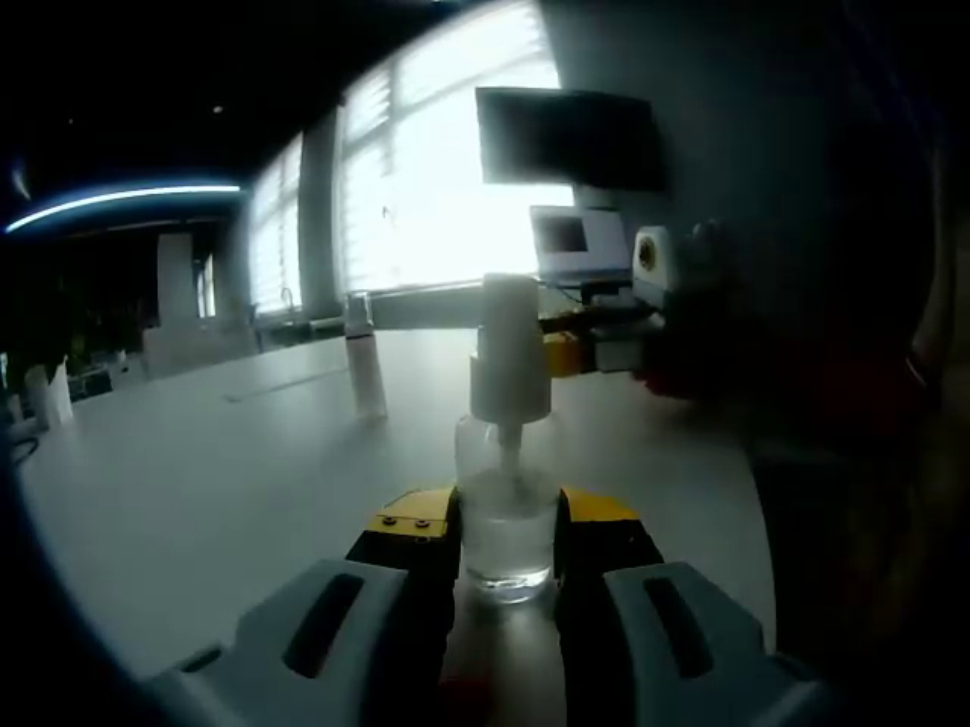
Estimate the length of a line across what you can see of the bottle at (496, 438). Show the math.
Physical size ≈ 2.9 cm
Edge pixels: (455, 440), (556, 437)
Apparent size = √((556 − 455)² + (440 − 437)²) = 101 px
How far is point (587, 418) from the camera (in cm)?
25.6
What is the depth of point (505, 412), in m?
0.082
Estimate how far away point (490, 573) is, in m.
0.093
